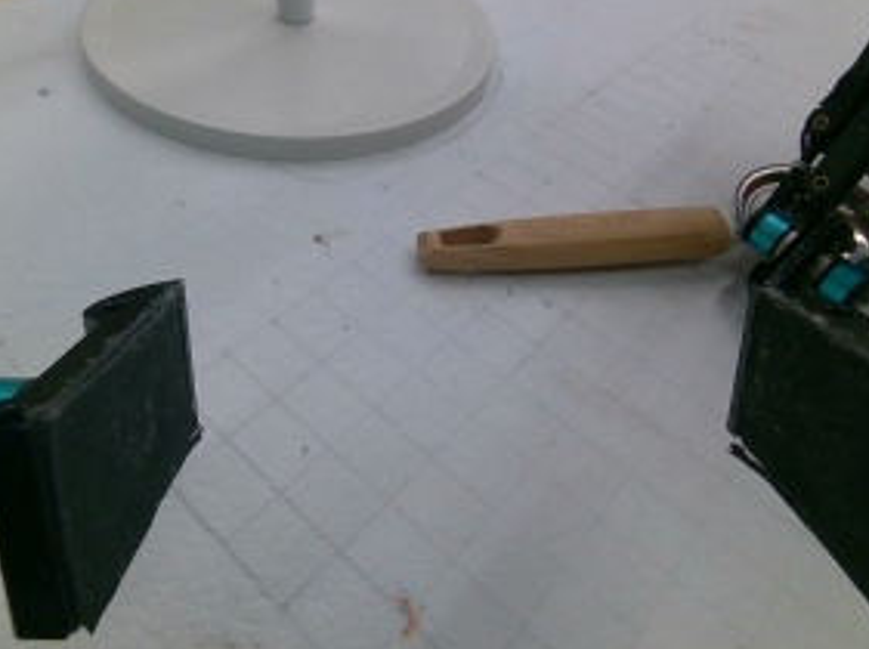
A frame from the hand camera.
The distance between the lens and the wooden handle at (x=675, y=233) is 0.25 m.
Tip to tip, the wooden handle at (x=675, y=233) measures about 0.12 m.
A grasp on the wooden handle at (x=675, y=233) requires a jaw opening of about 0.02 m.
